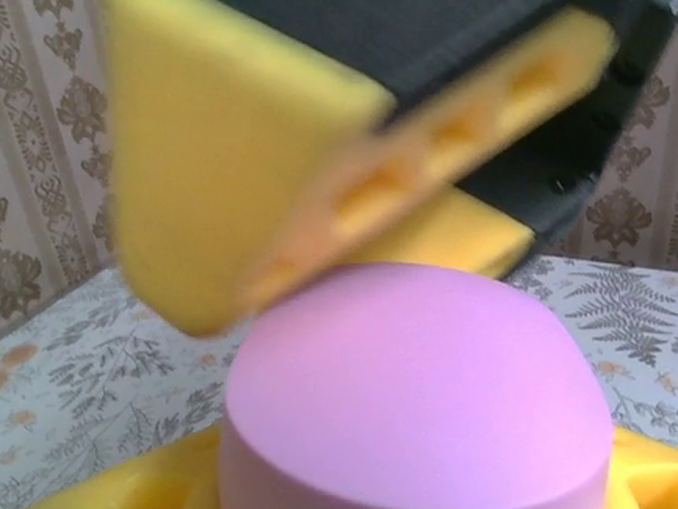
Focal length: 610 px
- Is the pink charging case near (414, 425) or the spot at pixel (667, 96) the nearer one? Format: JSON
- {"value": "pink charging case near (414, 425)"}
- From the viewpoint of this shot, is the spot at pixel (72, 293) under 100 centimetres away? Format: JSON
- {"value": true}
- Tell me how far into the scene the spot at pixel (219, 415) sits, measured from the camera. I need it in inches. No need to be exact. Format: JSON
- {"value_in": 19}
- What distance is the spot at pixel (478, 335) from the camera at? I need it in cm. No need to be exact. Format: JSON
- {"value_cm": 7}
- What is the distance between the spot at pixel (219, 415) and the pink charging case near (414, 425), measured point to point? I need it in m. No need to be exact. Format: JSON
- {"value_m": 0.44}
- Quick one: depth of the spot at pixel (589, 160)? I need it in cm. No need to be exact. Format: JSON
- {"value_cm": 13}
